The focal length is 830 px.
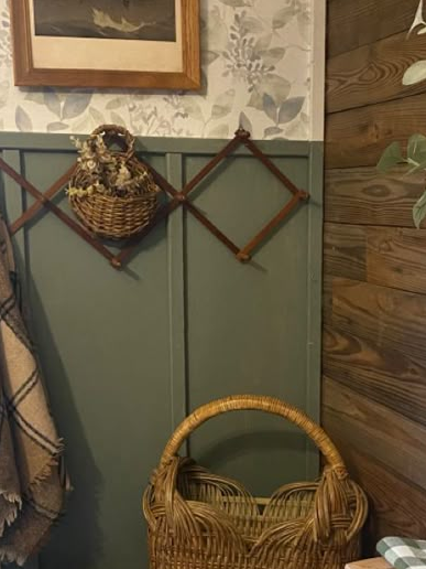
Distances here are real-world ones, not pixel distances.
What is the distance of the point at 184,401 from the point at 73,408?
0.26 metres

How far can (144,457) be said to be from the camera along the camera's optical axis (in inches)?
79.0

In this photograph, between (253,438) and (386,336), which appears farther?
(253,438)

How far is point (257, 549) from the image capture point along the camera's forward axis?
1703 millimetres

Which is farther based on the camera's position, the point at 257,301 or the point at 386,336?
the point at 257,301

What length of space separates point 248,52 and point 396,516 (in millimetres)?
1107

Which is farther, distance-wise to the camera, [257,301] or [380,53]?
[257,301]

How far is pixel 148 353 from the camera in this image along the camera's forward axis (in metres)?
1.99

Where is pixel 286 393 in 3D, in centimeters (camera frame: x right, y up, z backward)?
(19, -27, -207)

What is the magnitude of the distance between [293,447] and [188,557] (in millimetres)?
464

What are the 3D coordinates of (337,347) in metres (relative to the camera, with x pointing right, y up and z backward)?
(0.30, -0.15, -1.98)

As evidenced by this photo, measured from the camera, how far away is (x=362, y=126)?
181 centimetres

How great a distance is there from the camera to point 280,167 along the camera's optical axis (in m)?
2.01

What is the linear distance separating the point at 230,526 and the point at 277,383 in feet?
1.49

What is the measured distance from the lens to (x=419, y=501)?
5.30 feet

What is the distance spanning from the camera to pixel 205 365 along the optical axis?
202cm

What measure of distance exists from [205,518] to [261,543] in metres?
0.13

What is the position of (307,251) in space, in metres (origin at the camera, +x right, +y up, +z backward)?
(0.23, 0.08, -2.05)

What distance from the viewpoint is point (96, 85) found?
1.88 metres

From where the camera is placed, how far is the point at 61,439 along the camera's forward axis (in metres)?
1.85

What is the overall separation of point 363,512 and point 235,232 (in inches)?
28.4
